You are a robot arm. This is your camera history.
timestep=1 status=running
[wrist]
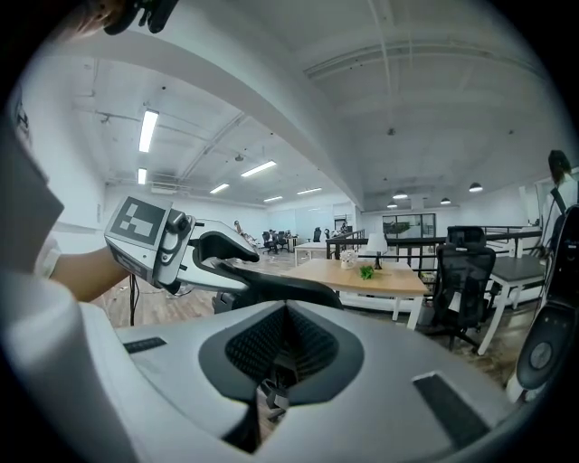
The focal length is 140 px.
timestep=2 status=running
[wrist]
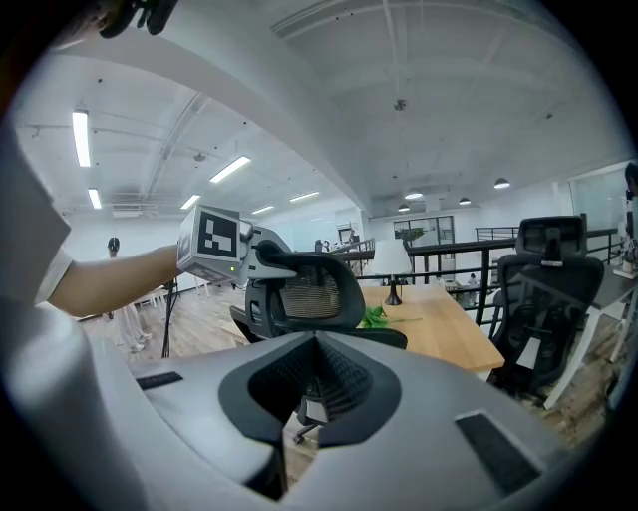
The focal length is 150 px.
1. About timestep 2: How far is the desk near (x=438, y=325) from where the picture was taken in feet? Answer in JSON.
{"answer_ft": 1.6}
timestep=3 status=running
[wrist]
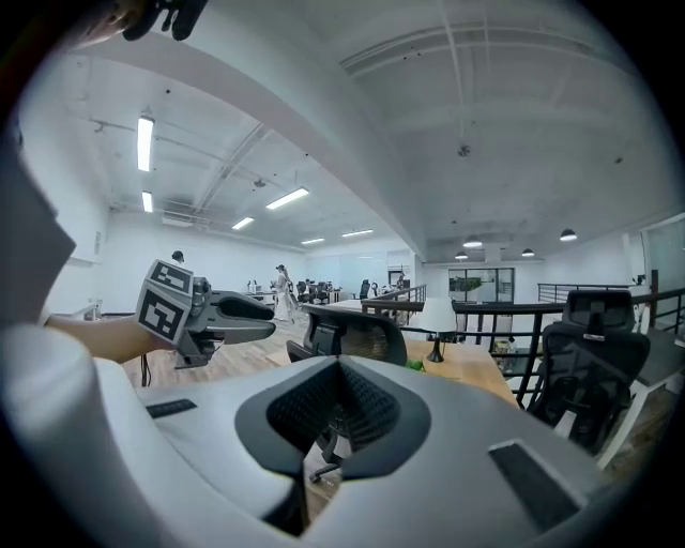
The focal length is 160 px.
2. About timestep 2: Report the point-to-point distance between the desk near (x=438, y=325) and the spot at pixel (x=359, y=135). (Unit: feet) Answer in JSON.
{"answer_ft": 11.3}
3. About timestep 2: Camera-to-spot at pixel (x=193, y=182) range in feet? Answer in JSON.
{"answer_ft": 11.1}
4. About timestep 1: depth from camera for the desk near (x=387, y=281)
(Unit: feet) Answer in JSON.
{"answer_ft": 2.8}
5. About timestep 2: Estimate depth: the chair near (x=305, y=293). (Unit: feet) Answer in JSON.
{"answer_ft": 0.9}
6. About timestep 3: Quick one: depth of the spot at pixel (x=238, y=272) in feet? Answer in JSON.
{"answer_ft": 17.1}
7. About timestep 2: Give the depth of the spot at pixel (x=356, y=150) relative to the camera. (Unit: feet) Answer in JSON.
{"answer_ft": 9.9}
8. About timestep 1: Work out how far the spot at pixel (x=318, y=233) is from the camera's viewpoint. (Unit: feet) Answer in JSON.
{"answer_ft": 18.1}
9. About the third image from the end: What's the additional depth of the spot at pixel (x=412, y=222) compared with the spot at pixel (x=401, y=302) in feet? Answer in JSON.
{"answer_ft": 11.0}
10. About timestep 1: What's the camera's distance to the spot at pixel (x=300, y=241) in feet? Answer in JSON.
{"answer_ft": 19.2}
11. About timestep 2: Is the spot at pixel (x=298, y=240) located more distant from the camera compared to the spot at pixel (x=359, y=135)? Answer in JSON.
{"answer": true}
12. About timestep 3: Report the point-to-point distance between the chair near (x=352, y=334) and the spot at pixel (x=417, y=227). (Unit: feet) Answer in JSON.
{"answer_ft": 14.2}
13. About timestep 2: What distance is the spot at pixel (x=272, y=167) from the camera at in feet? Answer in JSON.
{"answer_ft": 12.1}
